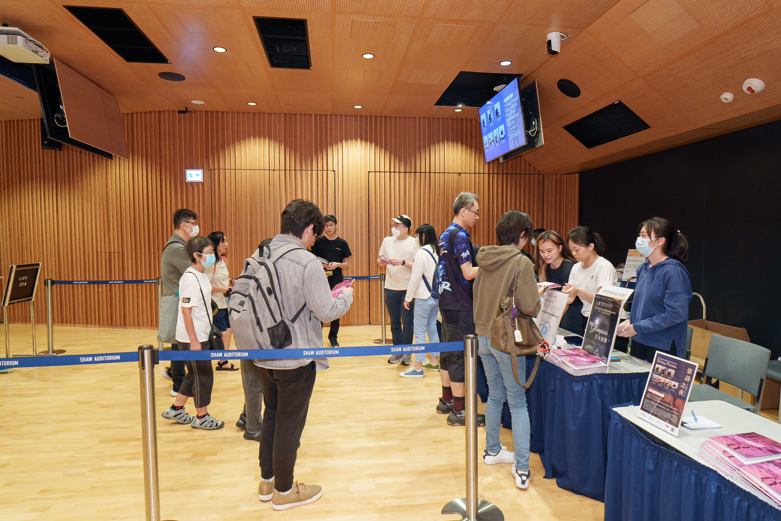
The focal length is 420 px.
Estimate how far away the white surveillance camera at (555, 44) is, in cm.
461.3
